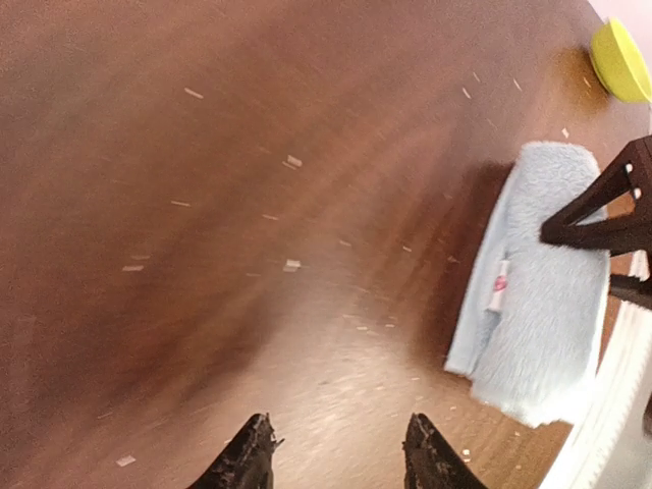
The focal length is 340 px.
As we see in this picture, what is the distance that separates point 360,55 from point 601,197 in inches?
6.13

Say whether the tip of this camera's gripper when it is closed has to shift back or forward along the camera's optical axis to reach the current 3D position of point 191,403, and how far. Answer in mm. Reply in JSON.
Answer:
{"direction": "forward", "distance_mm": 39}

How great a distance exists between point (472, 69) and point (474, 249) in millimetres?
129

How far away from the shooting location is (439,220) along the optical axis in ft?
0.599

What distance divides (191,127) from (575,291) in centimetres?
19.7

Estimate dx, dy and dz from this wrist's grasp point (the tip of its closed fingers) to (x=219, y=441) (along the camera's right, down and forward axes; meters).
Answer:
(-0.054, 0.032, 0.041)

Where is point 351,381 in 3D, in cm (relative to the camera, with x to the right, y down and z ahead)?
(0.8, 6.2, 15.9)

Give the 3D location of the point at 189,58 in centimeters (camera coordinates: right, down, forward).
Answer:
(-7.1, -9.6, 13.9)

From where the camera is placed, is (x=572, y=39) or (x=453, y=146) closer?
(x=453, y=146)

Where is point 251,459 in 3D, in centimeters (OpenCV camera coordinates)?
(-2.0, 4.8, 6.9)

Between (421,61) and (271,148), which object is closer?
(271,148)

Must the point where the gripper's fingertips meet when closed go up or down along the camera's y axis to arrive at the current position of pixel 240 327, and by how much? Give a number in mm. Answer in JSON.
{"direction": "up", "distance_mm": 22}

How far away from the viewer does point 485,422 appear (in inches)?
7.48

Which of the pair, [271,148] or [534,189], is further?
[534,189]

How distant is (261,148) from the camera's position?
150 mm

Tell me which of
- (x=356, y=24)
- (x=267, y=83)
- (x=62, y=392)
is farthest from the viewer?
(x=356, y=24)

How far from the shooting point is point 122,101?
0.127 m

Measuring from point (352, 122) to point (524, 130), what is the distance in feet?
0.474

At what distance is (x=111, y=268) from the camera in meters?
0.124

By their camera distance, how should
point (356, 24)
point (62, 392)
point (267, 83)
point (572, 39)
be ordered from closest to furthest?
point (62, 392), point (267, 83), point (356, 24), point (572, 39)

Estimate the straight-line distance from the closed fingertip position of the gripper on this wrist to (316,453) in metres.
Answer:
0.074

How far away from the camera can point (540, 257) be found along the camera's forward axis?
0.155 m

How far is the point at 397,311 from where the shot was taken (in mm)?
170

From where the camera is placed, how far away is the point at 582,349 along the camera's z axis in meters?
0.126

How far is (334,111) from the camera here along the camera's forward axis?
16.4cm

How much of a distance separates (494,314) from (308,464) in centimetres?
12.0

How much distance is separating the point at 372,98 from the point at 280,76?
0.051 meters
